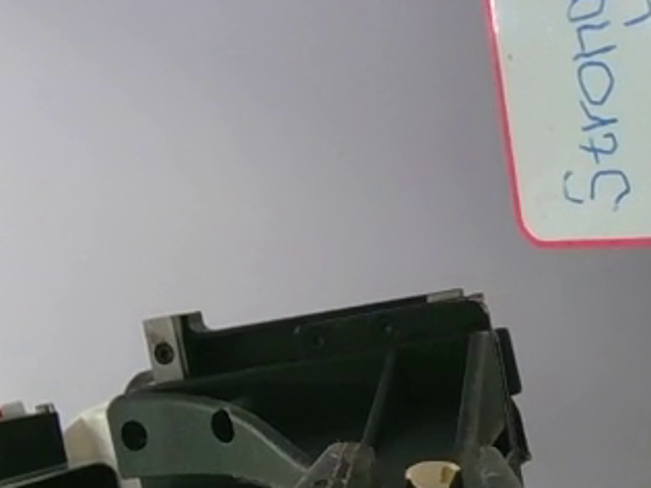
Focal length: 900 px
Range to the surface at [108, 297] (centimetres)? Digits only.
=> 86.9
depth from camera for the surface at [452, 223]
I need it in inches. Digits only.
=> 31.5
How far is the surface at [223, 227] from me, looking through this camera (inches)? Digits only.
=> 32.9
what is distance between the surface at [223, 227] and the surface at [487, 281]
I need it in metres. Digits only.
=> 0.243
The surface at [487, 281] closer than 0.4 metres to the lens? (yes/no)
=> no
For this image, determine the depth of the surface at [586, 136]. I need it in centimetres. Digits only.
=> 62.1
